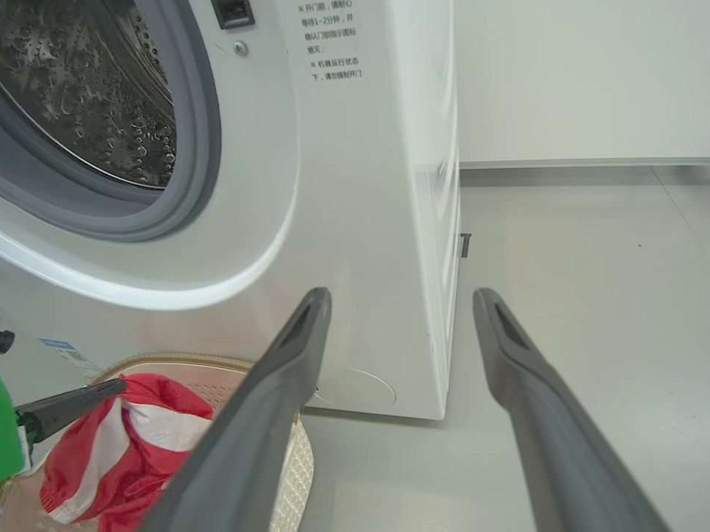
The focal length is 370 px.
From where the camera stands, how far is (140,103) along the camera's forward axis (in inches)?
20.65

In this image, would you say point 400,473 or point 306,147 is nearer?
point 306,147

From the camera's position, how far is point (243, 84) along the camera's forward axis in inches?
8.45

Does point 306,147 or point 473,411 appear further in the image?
point 473,411

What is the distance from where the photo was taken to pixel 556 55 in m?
0.570

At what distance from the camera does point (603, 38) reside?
1.767 feet

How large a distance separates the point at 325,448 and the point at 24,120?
43.6cm

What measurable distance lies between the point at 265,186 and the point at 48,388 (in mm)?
544

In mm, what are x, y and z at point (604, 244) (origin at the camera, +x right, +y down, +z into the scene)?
(404, -37, 565)

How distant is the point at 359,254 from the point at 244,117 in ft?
0.350

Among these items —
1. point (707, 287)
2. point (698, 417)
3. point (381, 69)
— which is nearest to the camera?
point (381, 69)

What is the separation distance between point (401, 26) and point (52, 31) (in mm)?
473

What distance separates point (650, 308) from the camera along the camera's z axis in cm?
45.0

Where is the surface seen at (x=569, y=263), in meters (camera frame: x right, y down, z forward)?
(0.334, -0.005, 0.547)

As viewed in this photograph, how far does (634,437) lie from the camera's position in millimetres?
330

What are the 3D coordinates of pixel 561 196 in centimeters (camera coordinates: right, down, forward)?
(40.1, -13.6, 69.2)

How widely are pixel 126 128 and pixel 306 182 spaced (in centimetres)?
40.4

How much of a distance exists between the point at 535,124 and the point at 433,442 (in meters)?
0.565

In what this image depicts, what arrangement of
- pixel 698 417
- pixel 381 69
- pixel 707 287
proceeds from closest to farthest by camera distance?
pixel 381 69, pixel 698 417, pixel 707 287

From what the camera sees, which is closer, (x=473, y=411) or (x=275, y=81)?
(x=275, y=81)

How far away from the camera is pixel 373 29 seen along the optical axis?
0.171 metres

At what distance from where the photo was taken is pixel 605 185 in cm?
69.1

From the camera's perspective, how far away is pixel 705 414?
331 mm
